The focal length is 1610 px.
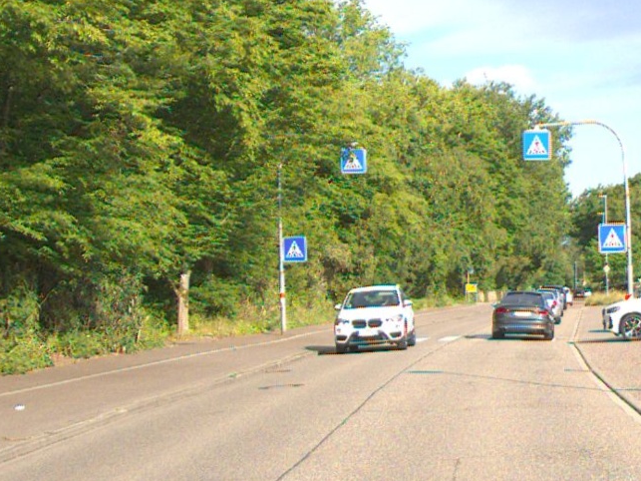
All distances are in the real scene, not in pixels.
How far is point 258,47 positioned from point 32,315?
47.4 feet

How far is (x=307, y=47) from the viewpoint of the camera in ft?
168

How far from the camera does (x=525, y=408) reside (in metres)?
19.1

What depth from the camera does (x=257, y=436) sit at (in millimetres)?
16765

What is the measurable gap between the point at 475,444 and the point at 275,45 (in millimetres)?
34823

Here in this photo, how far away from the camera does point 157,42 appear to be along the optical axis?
39.9m

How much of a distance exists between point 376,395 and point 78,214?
13.5 meters

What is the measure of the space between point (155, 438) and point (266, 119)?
111 feet

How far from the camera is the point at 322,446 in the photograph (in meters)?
15.4

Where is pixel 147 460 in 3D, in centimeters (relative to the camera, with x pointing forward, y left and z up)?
(1498, 158, -192)

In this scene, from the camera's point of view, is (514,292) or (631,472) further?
(514,292)

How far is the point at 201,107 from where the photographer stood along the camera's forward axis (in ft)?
163

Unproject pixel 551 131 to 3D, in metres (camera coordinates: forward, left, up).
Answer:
(47.00, -6.77, 3.06)

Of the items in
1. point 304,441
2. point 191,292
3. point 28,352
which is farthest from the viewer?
point 191,292

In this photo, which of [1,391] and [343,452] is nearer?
[343,452]

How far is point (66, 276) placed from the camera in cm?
3830

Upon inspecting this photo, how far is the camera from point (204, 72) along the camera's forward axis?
45137mm

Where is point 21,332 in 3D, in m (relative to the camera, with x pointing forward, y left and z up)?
(34.17, 6.15, -1.82)

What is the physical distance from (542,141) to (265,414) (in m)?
28.6

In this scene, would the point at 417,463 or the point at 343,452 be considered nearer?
the point at 417,463

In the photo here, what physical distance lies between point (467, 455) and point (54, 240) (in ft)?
74.2

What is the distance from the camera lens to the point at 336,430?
16.8 metres

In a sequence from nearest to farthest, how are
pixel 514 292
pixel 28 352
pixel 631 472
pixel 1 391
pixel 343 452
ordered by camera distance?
pixel 631 472, pixel 343 452, pixel 1 391, pixel 28 352, pixel 514 292
